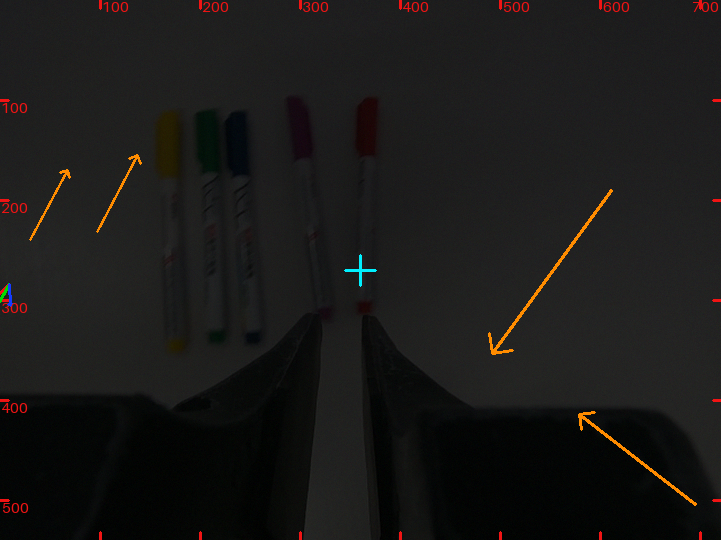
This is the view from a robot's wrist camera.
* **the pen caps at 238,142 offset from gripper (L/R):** left 7.6 centimeters
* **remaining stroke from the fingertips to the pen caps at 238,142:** 14.9 centimeters
